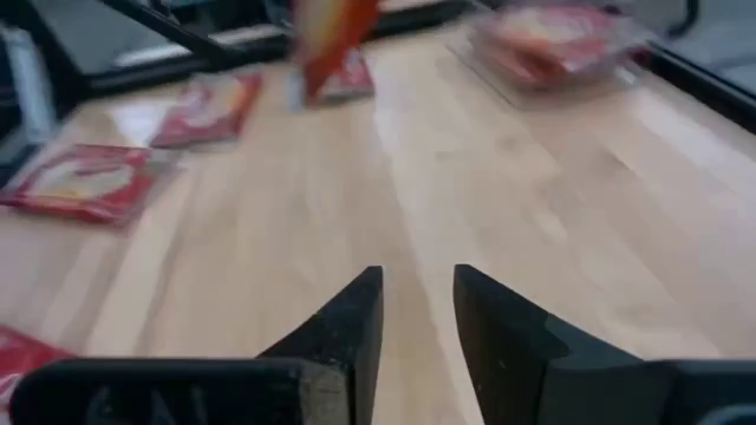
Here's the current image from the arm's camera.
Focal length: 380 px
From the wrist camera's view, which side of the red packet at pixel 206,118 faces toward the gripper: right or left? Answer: right
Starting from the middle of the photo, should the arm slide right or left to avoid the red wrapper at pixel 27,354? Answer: right
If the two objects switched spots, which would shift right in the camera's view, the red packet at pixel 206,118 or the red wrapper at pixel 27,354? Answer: the red wrapper
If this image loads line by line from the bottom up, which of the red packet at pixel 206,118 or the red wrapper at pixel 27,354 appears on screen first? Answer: the red wrapper
